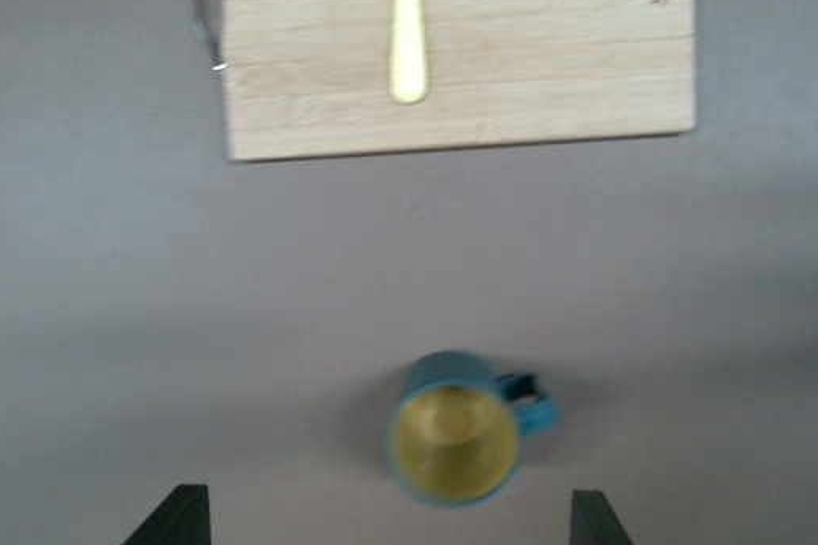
Q: How far is the cup from the fingertips along the camera's axes (x forward, y left, z up)? Express x, y, z in millimetres as the signed offset from the fingertips to it.
A: (284, -34, -30)
